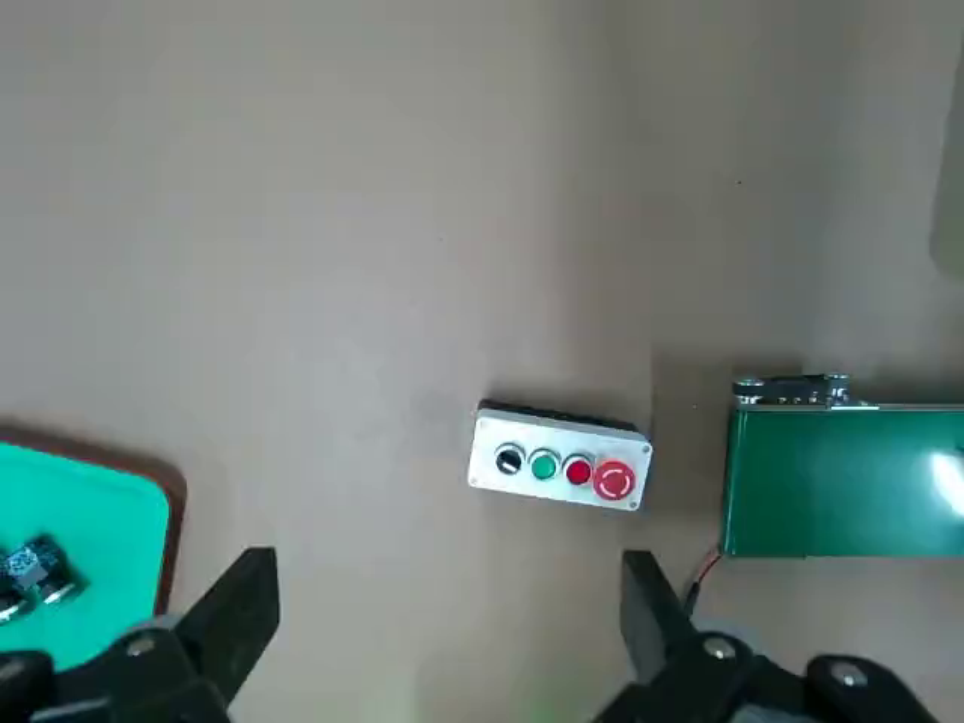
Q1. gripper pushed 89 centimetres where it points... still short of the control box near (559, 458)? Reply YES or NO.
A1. NO.

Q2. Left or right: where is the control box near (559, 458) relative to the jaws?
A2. Right.

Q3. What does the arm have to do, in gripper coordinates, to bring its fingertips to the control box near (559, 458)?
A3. Right: 7.3 centimetres, down: 8.4 centimetres, forward: 39.3 centimetres.

